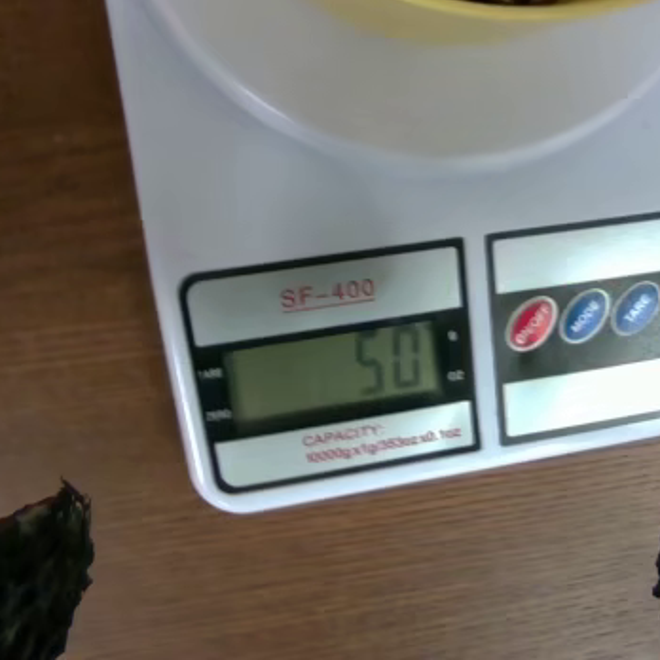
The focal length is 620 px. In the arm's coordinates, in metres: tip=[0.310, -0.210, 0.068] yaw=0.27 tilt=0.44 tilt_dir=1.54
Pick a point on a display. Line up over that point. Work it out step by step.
Display: pixel (357, 366)
Where the gripper would land: (348, 443)
Gap right in the picture ≈ 0.001 m
Gap up in the picture ≈ 0.019 m
Picture right, in the arm's axes = (cos(yaw), sin(yaw)) = (cos(0.27), sin(0.27)) = (0.964, 0.267)
Picture up, in the arm's axes = (-sin(yaw), cos(yaw)) = (-0.267, 0.964)
Move = gap right × picture right + gap up × picture up = 0.001 × (0.964, 0.267) + 0.019 × (-0.267, 0.964) = (-0.004, 0.019) m
Goal = tip + move = (0.310, -0.210) + (-0.004, 0.019) = (0.306, -0.191) m
Length of the move = √((-0.004)² + 0.019²) = 0.019 m
Lined up before moving (within 0.02 m)? 0.019 < 0.02, so yes
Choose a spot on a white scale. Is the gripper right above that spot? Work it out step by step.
White scale: pixel (446, 213)
Where the gripper would land: (348, 443)
Gap right in the picture ≈ 0.022 m
Gap up in the picture ≈ 0.057 m
Picture right, in the arm's axes = (cos(yaw), sin(yaw)) = (cos(0.27), sin(0.27)) = (0.964, 0.267)
Picture up, in the arm's axes = (-sin(yaw), cos(yaw)) = (-0.267, 0.964)
Move = gap right × picture right + gap up × picture up = 0.022 × (0.964, 0.267) + 0.057 × (-0.267, 0.964) = (0.006, 0.061) m
Goal = tip + move = (0.310, -0.210) + (0.006, 0.061) = (0.316, -0.149) m
Length of the move = √(0.006² + 0.061²) = 0.061 m
Lined up (within 0.02 m)? 0.061 ≥ 0.02, so no
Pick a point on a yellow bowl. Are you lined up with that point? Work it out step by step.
Yellow bowl: pixel (391, 8)
Where the gripper would land: (348, 443)
Gap right in the picture ≈ 0.000 m
Gap up in the picture ≈ 0.080 m
Picture right, in the arm's axes = (cos(yaw), sin(yaw)) = (cos(0.27), sin(0.27)) = (0.964, 0.267)
Picture up, in the arm's axes = (-sin(yaw), cos(yaw)) = (-0.267, 0.964)
Move = gap right × picture right + gap up × picture up = 0.000 × (0.964, 0.267) + 0.080 × (-0.267, 0.964) = (-0.021, 0.077) m
Goal = tip + move = (0.310, -0.210) + (-0.021, 0.077) = (0.289, -0.133) m
Length of the move = √((-0.021)² + 0.077²) = 0.080 m
Lined up (within 0.02 m)? 0.080 ≥ 0.02, so no
